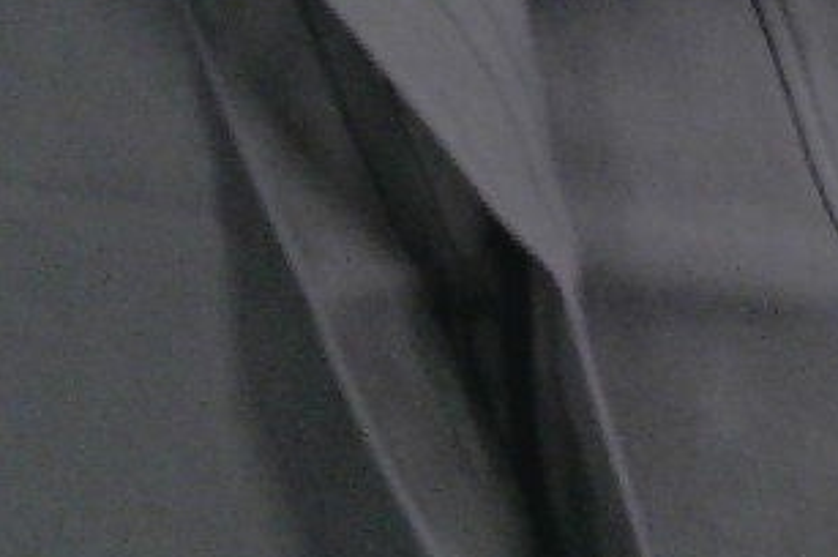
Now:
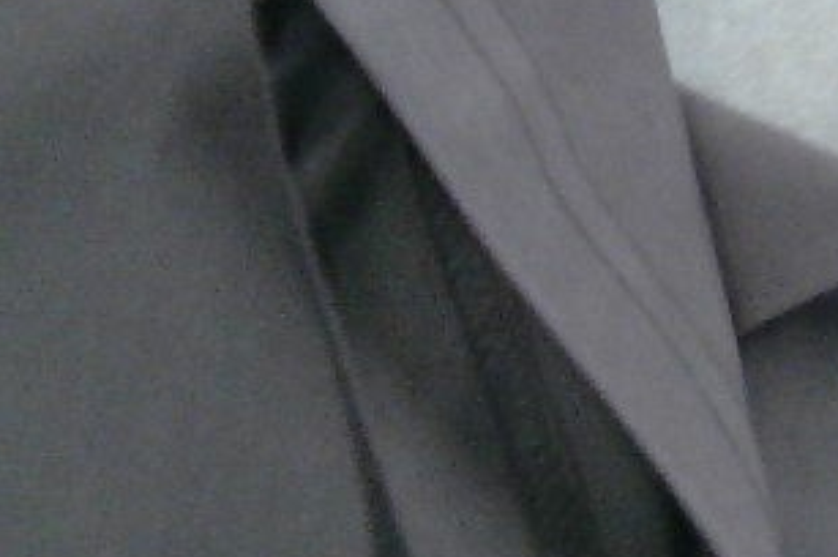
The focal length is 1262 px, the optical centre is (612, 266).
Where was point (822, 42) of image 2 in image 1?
out of view
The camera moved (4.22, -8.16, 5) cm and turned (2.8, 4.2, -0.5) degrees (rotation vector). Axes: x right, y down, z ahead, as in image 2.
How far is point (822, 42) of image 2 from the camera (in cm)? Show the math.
Match in image 1: out of view, so can't triangulate
Estimated depth ≈ 18.4 cm
